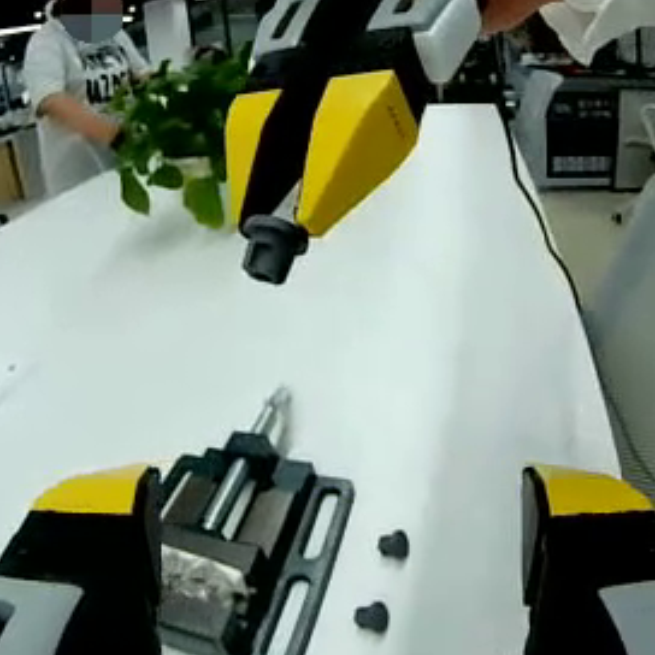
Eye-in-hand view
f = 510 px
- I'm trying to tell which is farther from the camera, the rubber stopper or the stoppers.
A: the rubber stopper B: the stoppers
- B
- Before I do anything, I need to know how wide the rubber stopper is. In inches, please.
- 0.7 in
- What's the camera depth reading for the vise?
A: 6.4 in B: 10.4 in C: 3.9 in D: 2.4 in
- B
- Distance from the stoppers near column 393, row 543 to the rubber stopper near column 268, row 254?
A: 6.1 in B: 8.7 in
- B
